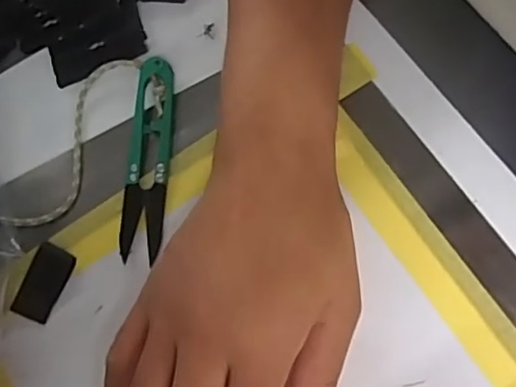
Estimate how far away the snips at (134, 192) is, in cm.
30.2
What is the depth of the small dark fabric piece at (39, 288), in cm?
28.8
